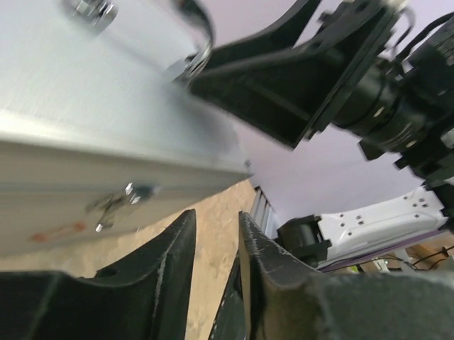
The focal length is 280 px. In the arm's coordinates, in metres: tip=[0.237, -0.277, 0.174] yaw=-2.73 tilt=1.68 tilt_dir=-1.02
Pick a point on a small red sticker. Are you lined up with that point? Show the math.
Small red sticker: at (54, 234)
Going straight down, the gripper lands at: (204, 223)
Offset right in the image ≈ -0.032 m
Offset up in the image ≈ 0.024 m (measured parallel to the ground, though from here the point appears below the landing spot)
Image right, in the arm's axes = (cos(yaw), sin(yaw)) = (cos(-2.73), sin(-2.73)) = (-0.916, -0.400)
Image up, in the arm's axes = (-sin(yaw), cos(yaw)) = (0.400, -0.916)
Move = offset right × image right + offset up × image up = -0.032 × (-0.916, -0.400) + 0.024 × (0.400, -0.916) = (0.039, -0.009) m
Target = tip + move = (0.237, -0.277) + (0.039, -0.009) = (0.276, -0.286) m
Distance to move = √(0.039² + (-0.009)²) = 0.040 m
Lined up (within 0.02 m)? 0.040 ≥ 0.02, so no
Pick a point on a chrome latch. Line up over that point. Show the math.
Chrome latch: at (115, 205)
Going straight down, the gripper lands at: (204, 223)
Offset right in the image ≈ -0.025 m
Offset up in the image ≈ 0.026 m
Image right, in the arm's axes = (cos(yaw), sin(yaw)) = (cos(-2.73), sin(-2.73)) = (-0.916, -0.400)
Image up, in the arm's axes = (-sin(yaw), cos(yaw)) = (0.400, -0.916)
Move = offset right × image right + offset up × image up = -0.025 × (-0.916, -0.400) + 0.026 × (0.400, -0.916) = (0.033, -0.014) m
Target = tip + move = (0.237, -0.277) + (0.033, -0.014) = (0.270, -0.291) m
Distance to move = √(0.033² + (-0.014)²) = 0.036 m
Lined up before moving (within 0.02 m)? 0.036 ≥ 0.02, so no
